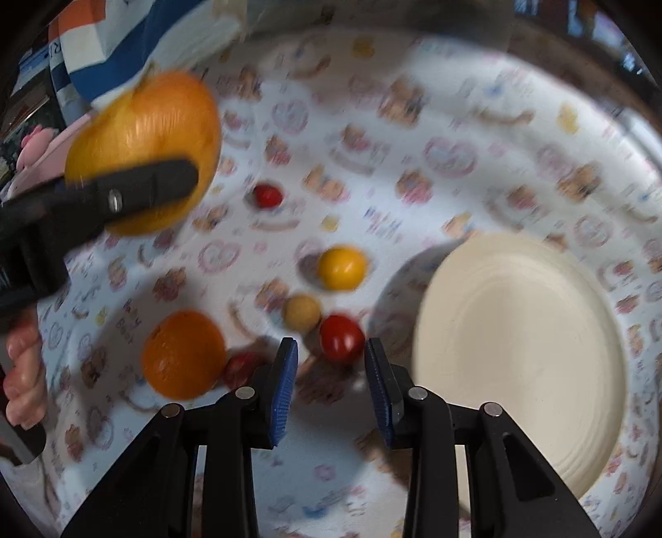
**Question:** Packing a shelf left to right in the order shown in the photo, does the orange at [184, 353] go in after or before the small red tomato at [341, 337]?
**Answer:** before

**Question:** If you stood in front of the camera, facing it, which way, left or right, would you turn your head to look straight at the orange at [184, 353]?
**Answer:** right

